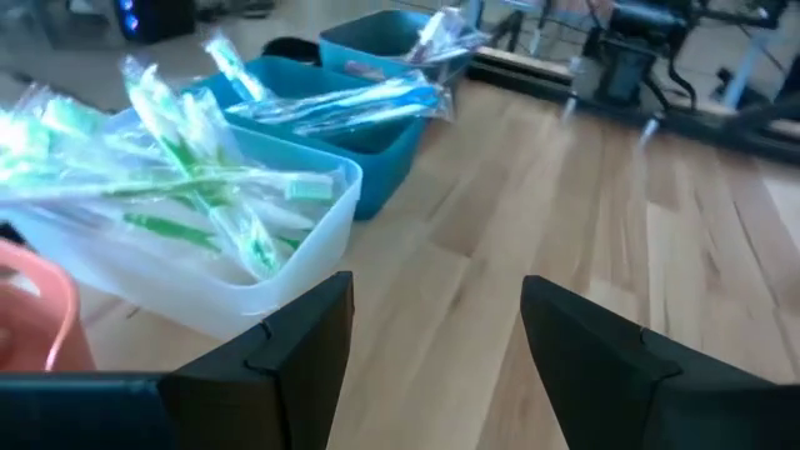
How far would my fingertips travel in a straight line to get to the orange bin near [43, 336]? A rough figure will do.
Straight-line range from the fingertips to the orange bin near [43, 336]: 8 inches.

